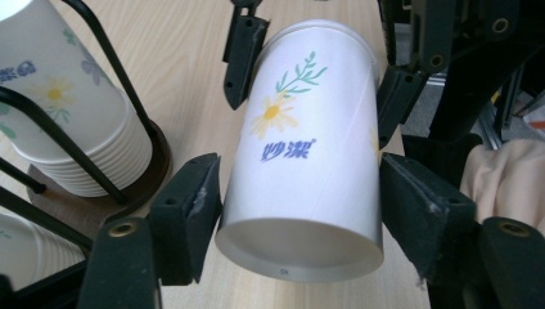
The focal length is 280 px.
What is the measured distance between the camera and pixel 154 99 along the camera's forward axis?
0.282 m

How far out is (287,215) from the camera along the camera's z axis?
0.213 feet

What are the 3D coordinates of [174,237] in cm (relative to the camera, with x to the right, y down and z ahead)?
(-2.4, 2.0, 6.7)

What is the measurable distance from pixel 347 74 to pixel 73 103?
0.147 meters

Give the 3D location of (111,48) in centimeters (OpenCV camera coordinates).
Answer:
(-10.2, -6.7, 17.4)

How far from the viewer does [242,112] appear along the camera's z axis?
27.9 centimetres

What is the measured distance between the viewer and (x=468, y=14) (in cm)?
10.0

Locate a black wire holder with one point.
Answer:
(148, 174)

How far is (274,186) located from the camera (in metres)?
0.069

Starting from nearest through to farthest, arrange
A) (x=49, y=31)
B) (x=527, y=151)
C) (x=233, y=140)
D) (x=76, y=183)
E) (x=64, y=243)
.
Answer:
1. (x=49, y=31)
2. (x=64, y=243)
3. (x=76, y=183)
4. (x=233, y=140)
5. (x=527, y=151)

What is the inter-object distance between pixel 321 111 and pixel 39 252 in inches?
6.45

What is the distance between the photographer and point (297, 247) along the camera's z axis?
3.08 inches

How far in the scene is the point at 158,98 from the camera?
28.3 centimetres

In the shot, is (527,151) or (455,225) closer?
(455,225)

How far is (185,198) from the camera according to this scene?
6.9cm

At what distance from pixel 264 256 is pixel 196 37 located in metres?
0.321

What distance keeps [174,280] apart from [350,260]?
49 millimetres

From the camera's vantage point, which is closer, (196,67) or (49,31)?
(49,31)
